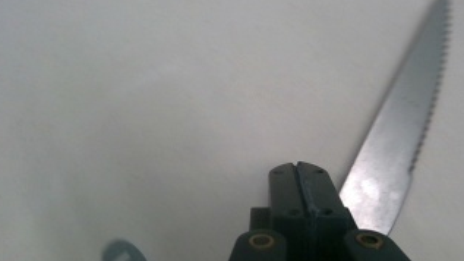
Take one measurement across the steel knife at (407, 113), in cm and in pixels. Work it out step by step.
Physical size ≈ 1.7 cm
Endpoints: (382, 103), (428, 122)
Size in pixels = √((428 - 382)² + (122 - 103)²) = 50 px
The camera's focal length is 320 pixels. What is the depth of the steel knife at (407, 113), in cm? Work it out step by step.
Depth = focal length · physical size / size in pixels = 320 · 1.7 / 50 = 10.9 cm
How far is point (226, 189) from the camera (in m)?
0.111
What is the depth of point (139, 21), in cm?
12.8
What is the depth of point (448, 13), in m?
0.118
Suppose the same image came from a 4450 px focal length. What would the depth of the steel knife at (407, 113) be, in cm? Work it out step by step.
Depth = focal length · physical size / size in pixels = 4450 · 1.7 / 50 = 151.3 cm
